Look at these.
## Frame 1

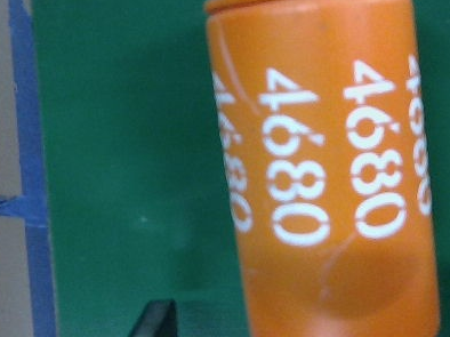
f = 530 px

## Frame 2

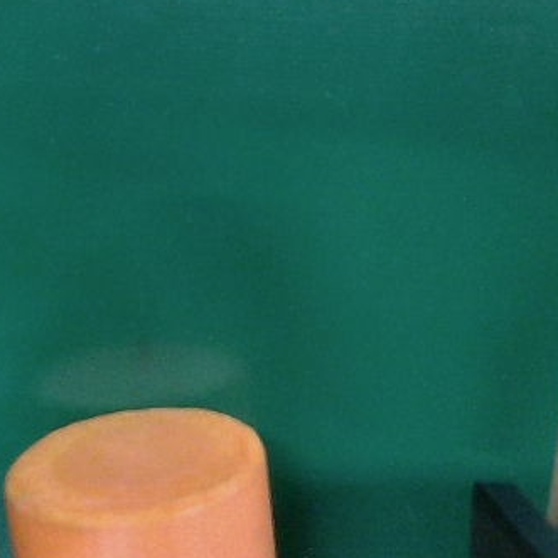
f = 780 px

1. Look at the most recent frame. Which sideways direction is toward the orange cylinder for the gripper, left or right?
Left
